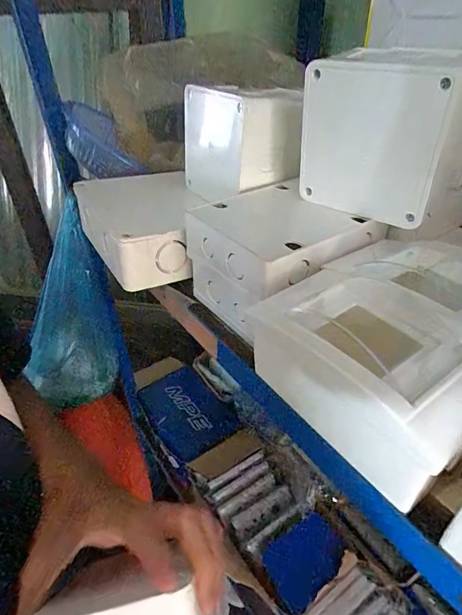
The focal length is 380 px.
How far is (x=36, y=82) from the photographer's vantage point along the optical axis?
0.476m

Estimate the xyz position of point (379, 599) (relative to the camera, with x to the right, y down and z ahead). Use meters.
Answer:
(0.211, 0.415, 0.540)

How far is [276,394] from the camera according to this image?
25.3cm

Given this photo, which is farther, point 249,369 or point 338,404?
point 249,369

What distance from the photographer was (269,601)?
55.0 cm

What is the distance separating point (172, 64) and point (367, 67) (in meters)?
0.387

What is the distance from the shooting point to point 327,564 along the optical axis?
0.572 meters

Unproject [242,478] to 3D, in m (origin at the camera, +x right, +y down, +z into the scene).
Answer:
(0.021, 0.318, 0.705)

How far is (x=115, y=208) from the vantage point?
0.419 meters

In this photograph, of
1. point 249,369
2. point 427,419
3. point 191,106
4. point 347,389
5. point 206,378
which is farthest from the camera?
point 206,378

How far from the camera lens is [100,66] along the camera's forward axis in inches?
23.44

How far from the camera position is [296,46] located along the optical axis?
1.309 feet

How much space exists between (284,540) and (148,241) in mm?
530

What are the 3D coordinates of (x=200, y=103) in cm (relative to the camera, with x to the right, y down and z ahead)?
(-2.9, -19.4, 36.2)

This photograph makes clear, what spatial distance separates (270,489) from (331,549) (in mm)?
137

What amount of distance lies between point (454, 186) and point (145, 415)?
0.694 metres

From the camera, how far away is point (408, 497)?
0.184m

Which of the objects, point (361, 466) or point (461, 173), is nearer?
point (361, 466)

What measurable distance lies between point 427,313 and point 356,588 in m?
0.534

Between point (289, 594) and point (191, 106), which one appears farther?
point (289, 594)

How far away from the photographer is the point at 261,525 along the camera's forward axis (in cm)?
64.5

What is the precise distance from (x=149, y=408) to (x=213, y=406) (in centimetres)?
13.7

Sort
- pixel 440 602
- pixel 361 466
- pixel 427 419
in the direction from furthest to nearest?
pixel 440 602, pixel 361 466, pixel 427 419
